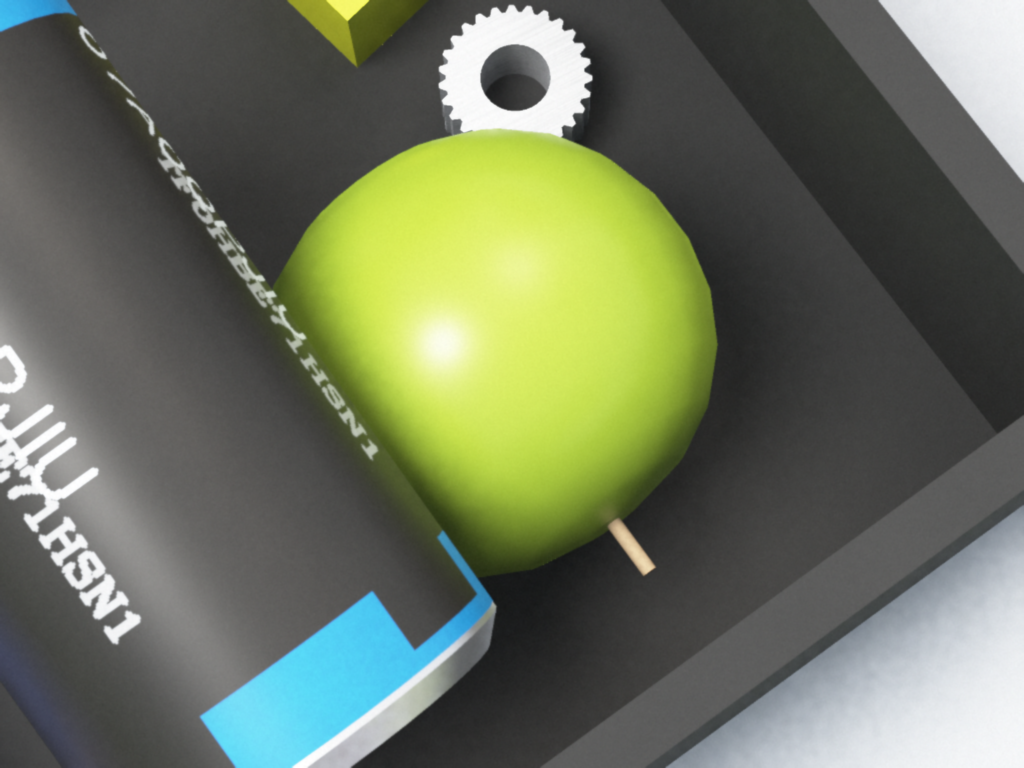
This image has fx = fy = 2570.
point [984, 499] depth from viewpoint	15.4 in
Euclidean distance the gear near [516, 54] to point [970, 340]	3.9 in
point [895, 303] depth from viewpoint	18.5 in
